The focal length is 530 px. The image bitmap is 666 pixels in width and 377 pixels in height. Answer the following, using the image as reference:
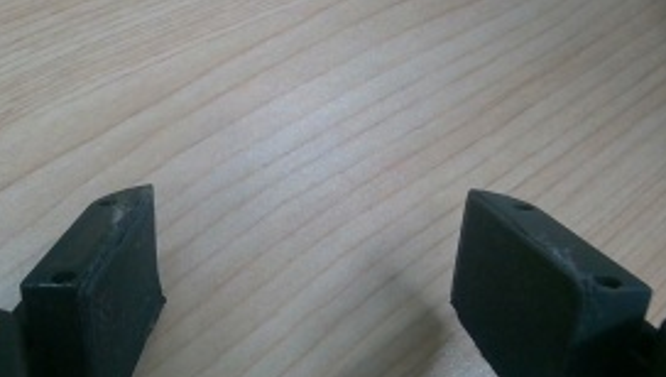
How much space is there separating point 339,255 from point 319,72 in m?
0.051

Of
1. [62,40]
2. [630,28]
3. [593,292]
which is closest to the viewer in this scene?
[593,292]

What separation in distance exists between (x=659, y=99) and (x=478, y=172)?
0.063 meters

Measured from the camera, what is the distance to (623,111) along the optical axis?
155 millimetres

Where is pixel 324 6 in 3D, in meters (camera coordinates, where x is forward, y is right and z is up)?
(0.152, -0.003, 0.051)

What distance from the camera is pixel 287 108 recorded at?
13.2 centimetres

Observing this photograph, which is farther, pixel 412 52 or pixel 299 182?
pixel 412 52

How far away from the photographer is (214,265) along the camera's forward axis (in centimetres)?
10.9

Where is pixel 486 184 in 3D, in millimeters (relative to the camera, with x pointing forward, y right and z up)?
(134, 36, 1)

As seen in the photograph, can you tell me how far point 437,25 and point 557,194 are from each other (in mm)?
57

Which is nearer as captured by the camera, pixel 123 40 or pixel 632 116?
pixel 123 40

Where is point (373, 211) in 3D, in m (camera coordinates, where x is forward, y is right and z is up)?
(0.124, 0.009, -0.005)

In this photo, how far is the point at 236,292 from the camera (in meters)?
0.108

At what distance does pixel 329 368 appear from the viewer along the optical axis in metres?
0.105

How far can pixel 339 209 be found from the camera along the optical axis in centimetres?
12.2

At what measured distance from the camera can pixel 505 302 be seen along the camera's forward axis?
0.279ft

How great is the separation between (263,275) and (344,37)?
2.84 inches

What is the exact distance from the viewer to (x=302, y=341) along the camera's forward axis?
4.17 inches

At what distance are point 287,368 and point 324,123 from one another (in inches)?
2.35

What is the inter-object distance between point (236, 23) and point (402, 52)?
46 millimetres

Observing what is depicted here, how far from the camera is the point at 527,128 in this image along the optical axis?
14.6 cm

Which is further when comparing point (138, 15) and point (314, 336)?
point (138, 15)

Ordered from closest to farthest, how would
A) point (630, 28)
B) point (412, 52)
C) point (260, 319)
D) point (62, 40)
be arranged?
point (260, 319) < point (62, 40) < point (412, 52) < point (630, 28)
